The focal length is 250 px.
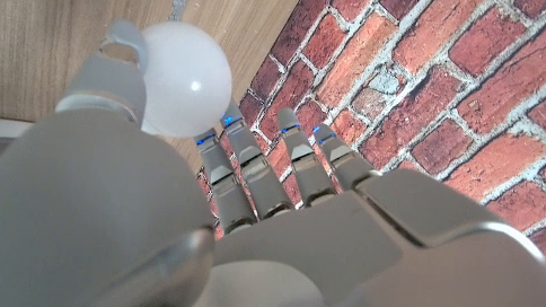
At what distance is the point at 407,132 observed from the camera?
45.5cm

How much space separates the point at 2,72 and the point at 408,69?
52.7 centimetres

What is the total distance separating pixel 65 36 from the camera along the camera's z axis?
24.1 centimetres

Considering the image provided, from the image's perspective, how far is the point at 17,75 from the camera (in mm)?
232

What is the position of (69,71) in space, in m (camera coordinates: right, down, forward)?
(-0.221, -0.082, 0.266)

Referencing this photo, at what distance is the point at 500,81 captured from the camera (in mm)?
387

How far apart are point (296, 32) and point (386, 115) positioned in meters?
0.23

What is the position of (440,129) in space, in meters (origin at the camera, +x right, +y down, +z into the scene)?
(0.283, -0.038, 0.431)

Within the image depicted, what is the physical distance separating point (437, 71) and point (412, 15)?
95 millimetres

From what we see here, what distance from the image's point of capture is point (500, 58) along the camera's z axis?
0.38 metres

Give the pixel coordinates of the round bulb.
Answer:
(183,75)

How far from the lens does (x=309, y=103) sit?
53.5cm

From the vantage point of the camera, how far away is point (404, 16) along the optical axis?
1.383 ft

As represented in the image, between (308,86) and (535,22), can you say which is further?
(308,86)

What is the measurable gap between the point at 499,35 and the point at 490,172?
0.625 feet

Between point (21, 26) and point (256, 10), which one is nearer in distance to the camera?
point (21, 26)

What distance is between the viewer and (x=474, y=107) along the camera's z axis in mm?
407

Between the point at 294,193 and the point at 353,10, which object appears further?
the point at 294,193
